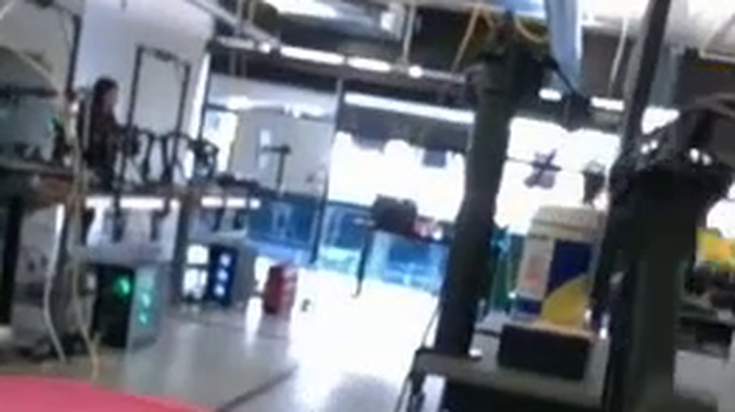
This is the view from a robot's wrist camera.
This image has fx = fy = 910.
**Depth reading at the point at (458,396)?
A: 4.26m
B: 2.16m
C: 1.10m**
C

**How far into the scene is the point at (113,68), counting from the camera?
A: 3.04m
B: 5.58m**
B

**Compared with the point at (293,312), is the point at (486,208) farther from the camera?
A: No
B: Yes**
A

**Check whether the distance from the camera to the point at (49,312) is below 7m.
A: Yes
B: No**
A

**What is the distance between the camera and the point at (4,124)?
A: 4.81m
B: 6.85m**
A

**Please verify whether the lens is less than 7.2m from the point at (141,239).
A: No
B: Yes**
B

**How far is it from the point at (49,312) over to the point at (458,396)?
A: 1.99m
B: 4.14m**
B

